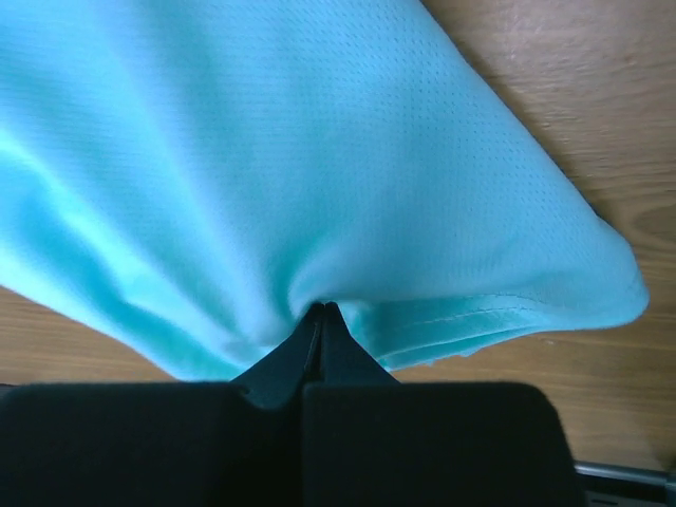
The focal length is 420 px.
pixel (282, 314) depth (from camera): 0.145 m.
pixel (486, 174) distance to camera: 0.106 m.
straight-line distance pixel (282, 314) to pixel (280, 137): 0.064 m.
Euclidean distance pixel (104, 365) to pixel (498, 306): 0.251 m.
more distant: pixel (498, 306) or pixel (280, 137): Pixel (498, 306).
